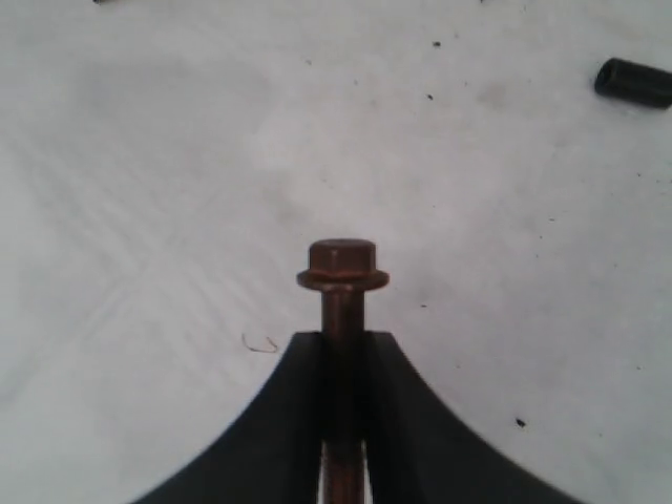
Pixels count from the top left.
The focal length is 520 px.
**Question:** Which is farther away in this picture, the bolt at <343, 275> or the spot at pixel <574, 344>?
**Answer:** spot at pixel <574, 344>

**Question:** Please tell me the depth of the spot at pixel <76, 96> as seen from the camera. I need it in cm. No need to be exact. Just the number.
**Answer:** 22

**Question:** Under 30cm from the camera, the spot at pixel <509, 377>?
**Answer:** Yes.

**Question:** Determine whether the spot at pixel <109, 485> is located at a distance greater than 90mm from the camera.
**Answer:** Yes.

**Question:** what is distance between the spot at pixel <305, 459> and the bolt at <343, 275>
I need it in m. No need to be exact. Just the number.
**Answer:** 0.04

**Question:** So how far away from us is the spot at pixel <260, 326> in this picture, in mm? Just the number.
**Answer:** 207

